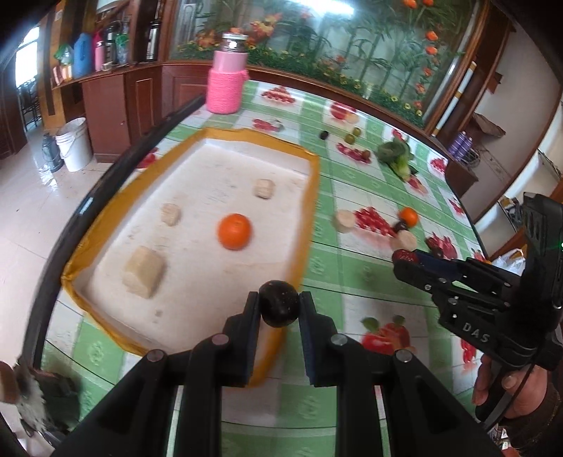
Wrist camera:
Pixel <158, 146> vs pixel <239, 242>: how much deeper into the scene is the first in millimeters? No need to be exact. 80mm
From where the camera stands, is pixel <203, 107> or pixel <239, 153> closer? pixel <239, 153>
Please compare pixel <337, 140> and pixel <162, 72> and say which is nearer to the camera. pixel <337, 140>
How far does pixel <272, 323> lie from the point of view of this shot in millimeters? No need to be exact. 111mm
